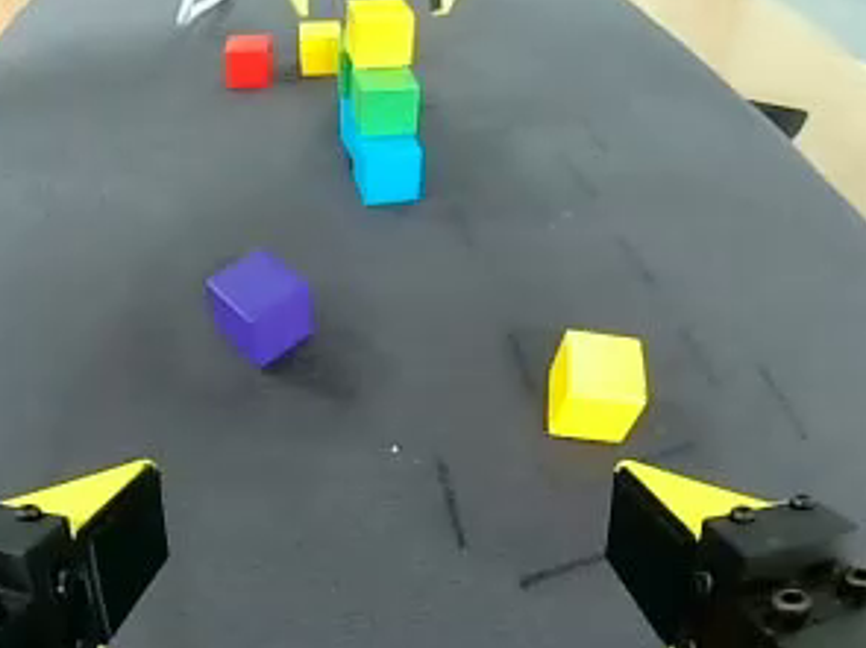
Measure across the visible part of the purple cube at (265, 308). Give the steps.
Real size ≈ 4.2 cm
Edges: (232, 263), (295, 348)
Apparent size = √((295 - 232)² + (348 - 263)²) = 106 px
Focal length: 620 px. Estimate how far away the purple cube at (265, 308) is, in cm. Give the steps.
Depth = focal length · real size / apparent size = 620 · 4.2 / 106 = 24.6 cm
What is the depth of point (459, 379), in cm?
24.2
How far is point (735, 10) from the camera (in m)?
2.927
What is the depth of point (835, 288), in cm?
29.1
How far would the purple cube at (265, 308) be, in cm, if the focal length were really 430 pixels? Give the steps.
Depth = focal length · real size / apparent size = 430 · 4.2 / 106 = 17.0 cm
